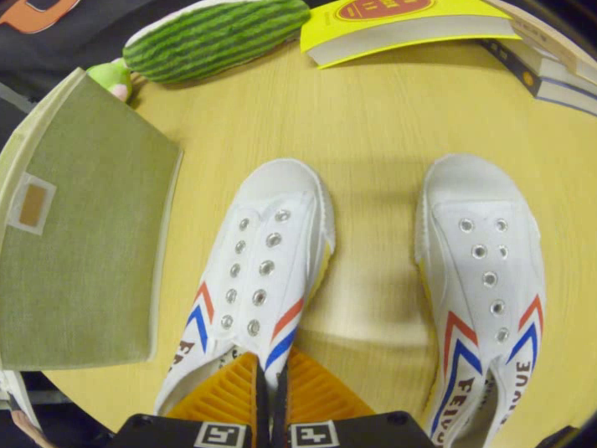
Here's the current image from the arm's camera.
<question>Depth estimate for the desk located at (378, 137), please.
(A) 0.53 m (B) 0.20 m (C) 0.33 m</question>
<answer>B</answer>
<question>What's the distance from my viewpoint to the storage box located at (76, 229)?
(A) 0.30 m (B) 0.15 m (C) 0.59 m</question>
<answer>B</answer>
<question>Camera distance of the spot at (261, 113)?
(A) 0.06 m (B) 0.13 m (C) 0.25 m</question>
<answer>C</answer>
<question>Would the spot at (358, 372) be more than 0.2 m from the camera in this shot?
(A) No (B) Yes</question>
<answer>A</answer>
<question>Let me know the depth of the spot at (363, 354).
(A) 0.15 m (B) 0.30 m</question>
<answer>A</answer>
<question>What depth does the camera see the spot at (327, 364) at?
(A) 0.16 m (B) 0.23 m</question>
<answer>A</answer>
<question>Distance of the spot at (296, 89) relative to the storage box located at (76, 229)?
(A) 0.59 m (B) 0.90 m (C) 0.25 m (D) 0.39 m</question>
<answer>C</answer>
<question>Looking at this photo, would you say the spot at (114, 133) is nearer to the camera than the spot at (296, 89)?
(A) No (B) Yes</question>
<answer>B</answer>
